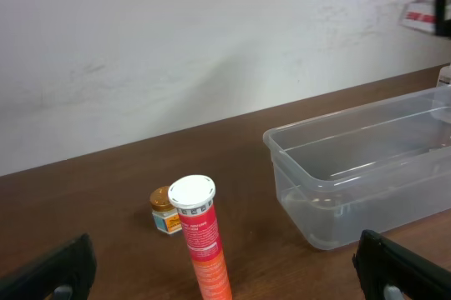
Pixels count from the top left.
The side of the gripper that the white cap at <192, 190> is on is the left.
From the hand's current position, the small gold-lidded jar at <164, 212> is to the left.
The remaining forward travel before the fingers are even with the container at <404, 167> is 15 centimeters.
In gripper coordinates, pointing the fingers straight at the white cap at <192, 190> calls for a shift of 2 centimeters left and 3 centimeters down.
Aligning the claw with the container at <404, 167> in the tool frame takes 16 centimeters right and 5 centimeters down.
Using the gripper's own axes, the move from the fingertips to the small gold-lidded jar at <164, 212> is 8 centimeters left, 14 centimeters down and 19 centimeters forward.
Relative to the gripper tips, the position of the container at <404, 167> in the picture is higher.
